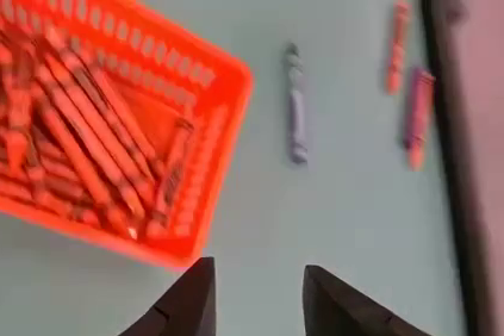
Operator: With depth held fixed, what translation aligns the gripper with the blue-grey crayon seen at x=294, y=101?
Robot: Shift it 44 millimetres right and 34 millimetres up.
Operator: With depth held fixed, what translation aligns the gripper with the orange crayon seen at x=397, y=45?
Robot: Shift it 155 millimetres right and 79 millimetres up.
Operator: How much more forward travel do the fingers need to be level with the orange crayon seen at x=397, y=45?
Robot: Close to 305 millimetres.
Operator: Question for the scene: gripper goes 100 millimetres ahead in its facing direction — is the blue-grey crayon seen at x=294, y=101 still beyond it? True or false?
Robot: true
